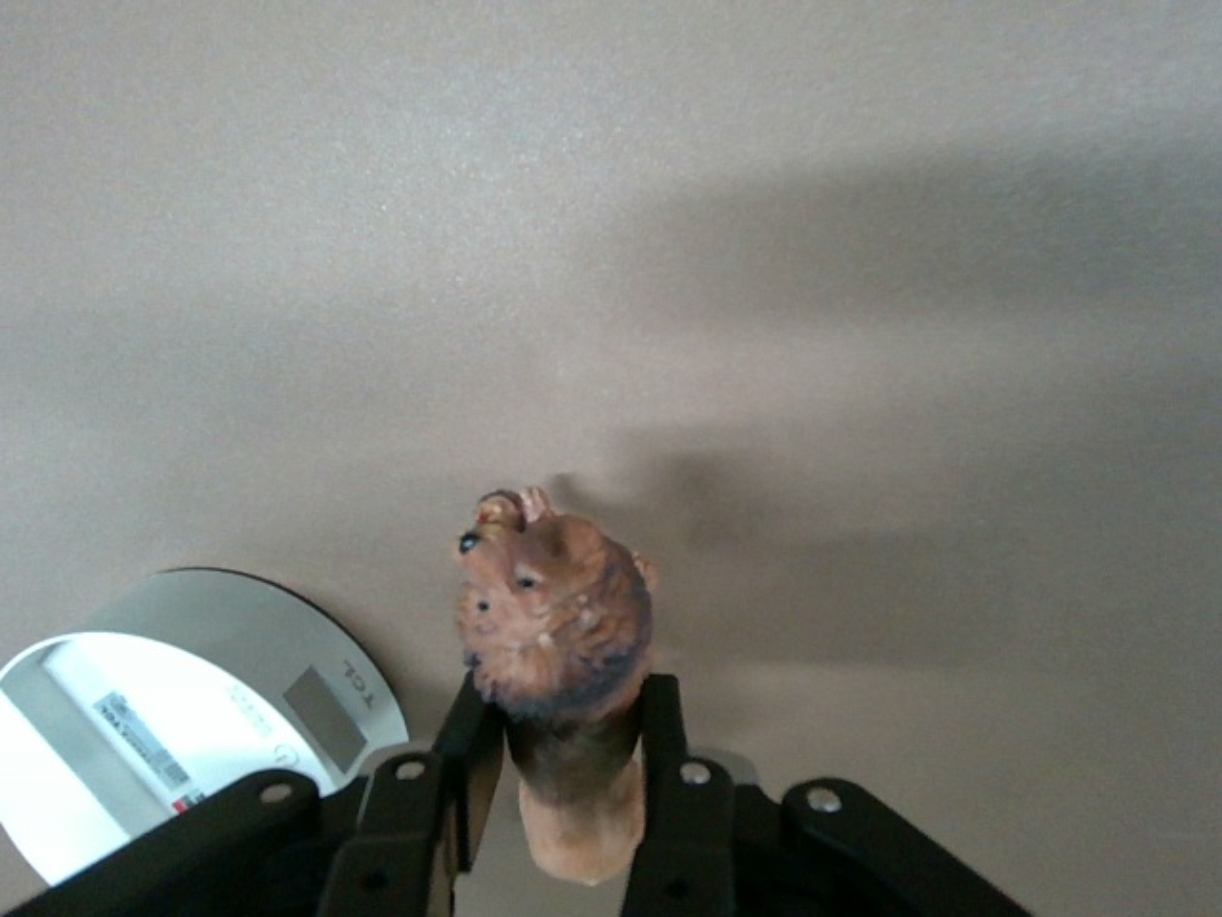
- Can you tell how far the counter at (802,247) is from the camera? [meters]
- 0.165 m
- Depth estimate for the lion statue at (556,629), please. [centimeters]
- 12.7 cm
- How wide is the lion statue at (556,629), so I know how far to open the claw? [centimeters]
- 3.1 cm
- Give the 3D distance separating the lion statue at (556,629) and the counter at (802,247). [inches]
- 3.9 in
